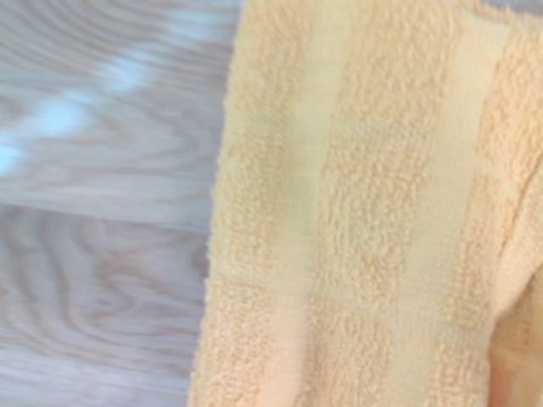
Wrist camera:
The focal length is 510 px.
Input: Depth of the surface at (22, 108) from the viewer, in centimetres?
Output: Its depth is about 18.6 cm.
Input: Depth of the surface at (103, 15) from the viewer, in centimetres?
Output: Its depth is about 18.8 cm.
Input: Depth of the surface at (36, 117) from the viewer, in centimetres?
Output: Its depth is about 18.5 cm.
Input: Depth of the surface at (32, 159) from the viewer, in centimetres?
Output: Its depth is about 18.4 cm.
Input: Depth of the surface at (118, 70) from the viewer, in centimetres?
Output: Its depth is about 18.6 cm.
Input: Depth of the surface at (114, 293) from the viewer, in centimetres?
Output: Its depth is about 18.0 cm.
